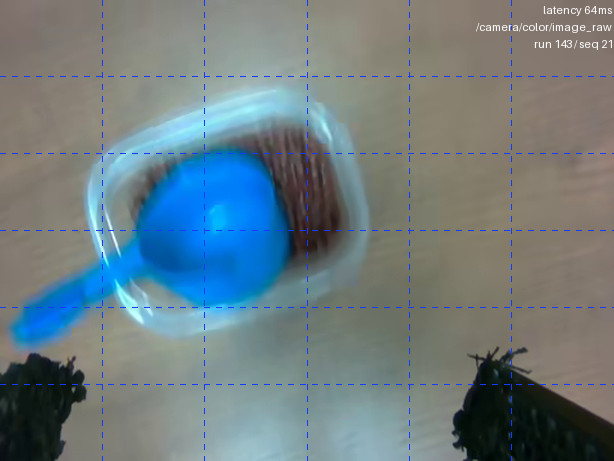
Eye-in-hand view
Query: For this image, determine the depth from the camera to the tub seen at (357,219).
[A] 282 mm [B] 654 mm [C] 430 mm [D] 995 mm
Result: A
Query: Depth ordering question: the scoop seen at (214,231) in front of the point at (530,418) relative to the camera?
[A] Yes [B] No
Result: B
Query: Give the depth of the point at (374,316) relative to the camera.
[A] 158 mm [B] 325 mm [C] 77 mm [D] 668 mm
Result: B
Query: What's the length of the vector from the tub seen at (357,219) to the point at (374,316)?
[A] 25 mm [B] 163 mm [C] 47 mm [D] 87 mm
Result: D
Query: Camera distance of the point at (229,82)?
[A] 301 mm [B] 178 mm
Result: A
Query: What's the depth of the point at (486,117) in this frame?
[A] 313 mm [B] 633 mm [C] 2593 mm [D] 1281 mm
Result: A
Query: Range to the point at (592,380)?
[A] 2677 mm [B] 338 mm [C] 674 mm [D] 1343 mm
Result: B
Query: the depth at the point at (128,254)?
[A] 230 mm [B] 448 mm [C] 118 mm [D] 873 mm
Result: A
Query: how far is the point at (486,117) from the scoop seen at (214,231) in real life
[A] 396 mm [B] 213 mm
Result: B
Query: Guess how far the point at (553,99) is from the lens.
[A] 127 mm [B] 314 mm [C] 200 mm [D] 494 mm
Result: B
